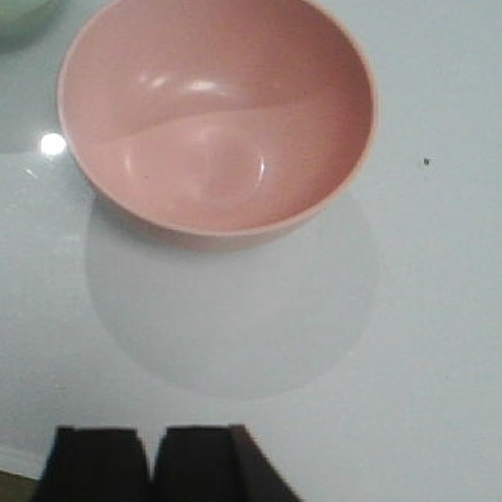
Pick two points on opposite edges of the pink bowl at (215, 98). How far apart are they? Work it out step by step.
Real size ≈ 13.4 cm
Edges: (58, 104), (374, 104)
Size in the image = 374 − 58 = 316 px
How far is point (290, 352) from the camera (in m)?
0.331
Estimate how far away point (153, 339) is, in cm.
33.3
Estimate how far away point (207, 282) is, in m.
0.346
